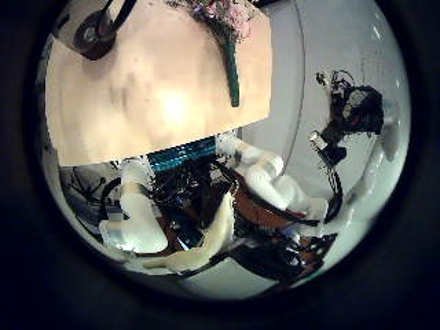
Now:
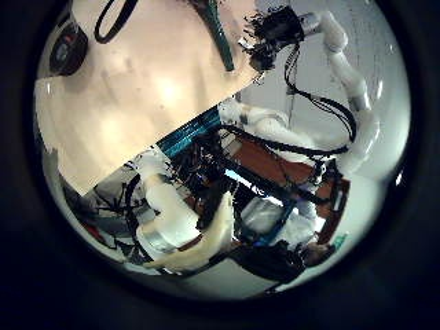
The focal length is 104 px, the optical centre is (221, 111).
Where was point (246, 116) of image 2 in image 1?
[241, 153]
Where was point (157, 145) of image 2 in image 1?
[147, 156]
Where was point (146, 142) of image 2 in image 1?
[138, 150]
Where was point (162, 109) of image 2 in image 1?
[163, 125]
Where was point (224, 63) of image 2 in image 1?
[231, 99]
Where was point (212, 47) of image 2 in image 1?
[223, 81]
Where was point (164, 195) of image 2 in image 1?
[138, 205]
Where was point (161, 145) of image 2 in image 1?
[151, 157]
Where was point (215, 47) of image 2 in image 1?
[225, 81]
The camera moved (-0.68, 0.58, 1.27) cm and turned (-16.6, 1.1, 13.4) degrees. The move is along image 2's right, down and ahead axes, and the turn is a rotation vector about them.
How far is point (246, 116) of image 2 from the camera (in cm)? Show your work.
Same point in image 1: (241, 153)
Lens distortion: small
Corrected for the turn = (241, 153) rotated by (16.6, -1.1, -13.4) degrees = (243, 116)
Parallax in x = 243 - 246 = -3 px, too small to triangulate
Depth ≈ 44.7 cm
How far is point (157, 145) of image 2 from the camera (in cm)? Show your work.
Same point in image 1: (147, 156)
Lens distortion: too large to triangulate
Depth ≈ 35.6 cm
